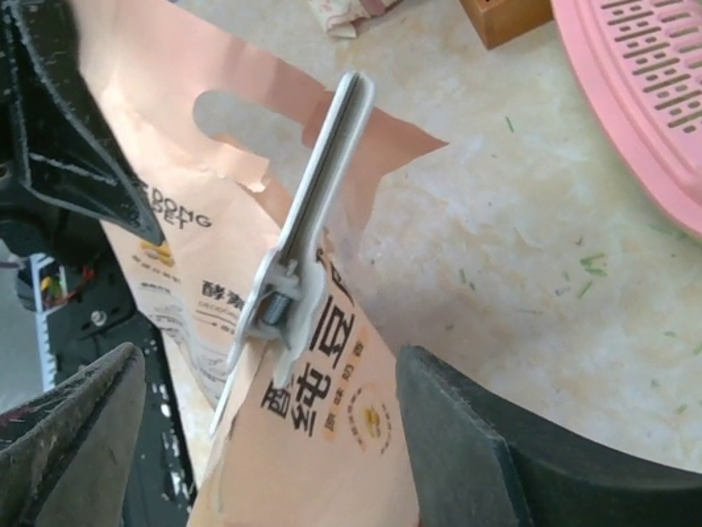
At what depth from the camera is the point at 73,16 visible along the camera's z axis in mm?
245

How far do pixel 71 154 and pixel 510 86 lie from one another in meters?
0.347

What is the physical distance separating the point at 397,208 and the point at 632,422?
22.2 cm

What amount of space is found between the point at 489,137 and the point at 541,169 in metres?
0.050

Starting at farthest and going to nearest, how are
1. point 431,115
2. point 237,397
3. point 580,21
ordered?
point 431,115 > point 580,21 > point 237,397

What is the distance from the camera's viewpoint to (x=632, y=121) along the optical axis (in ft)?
1.128

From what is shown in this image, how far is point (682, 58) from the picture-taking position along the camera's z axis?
34.5 centimetres

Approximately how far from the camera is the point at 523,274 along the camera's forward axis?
42.0 cm

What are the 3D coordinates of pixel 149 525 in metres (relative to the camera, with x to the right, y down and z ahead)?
(-0.162, 0.210, 0.436)

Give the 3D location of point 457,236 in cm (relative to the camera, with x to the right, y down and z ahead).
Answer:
(8.0, -2.0, 44.6)

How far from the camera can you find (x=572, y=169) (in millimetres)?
436

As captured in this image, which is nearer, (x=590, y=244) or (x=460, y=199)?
(x=590, y=244)

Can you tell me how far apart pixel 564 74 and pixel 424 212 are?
15.2 centimetres

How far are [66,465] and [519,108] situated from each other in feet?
1.462

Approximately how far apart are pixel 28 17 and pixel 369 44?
0.360m

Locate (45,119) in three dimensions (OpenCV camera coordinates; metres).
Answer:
(-0.149, -0.070, 0.264)

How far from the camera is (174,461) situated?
451mm

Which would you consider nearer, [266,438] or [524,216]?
[266,438]

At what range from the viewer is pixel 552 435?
0.298ft

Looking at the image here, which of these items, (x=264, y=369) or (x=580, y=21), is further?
(x=580, y=21)

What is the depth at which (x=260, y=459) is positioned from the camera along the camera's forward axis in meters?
0.205

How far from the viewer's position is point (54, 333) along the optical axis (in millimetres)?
531

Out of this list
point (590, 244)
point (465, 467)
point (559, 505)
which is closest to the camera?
point (559, 505)
